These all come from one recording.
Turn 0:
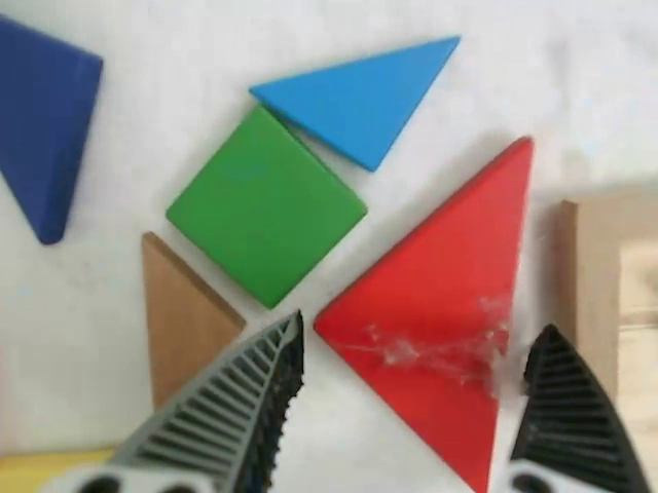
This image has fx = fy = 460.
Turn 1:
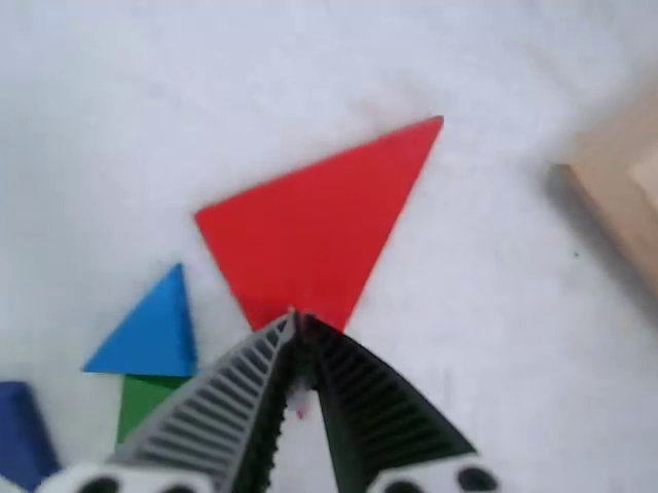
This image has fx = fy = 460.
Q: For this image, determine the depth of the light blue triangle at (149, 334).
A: around 13.9 centimetres
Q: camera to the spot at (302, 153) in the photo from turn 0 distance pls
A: around 10.7 centimetres
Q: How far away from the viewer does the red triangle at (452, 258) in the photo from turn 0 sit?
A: around 11.7 centimetres
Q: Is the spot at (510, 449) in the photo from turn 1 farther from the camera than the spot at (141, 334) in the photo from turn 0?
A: yes
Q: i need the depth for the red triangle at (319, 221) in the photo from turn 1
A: around 12.9 centimetres
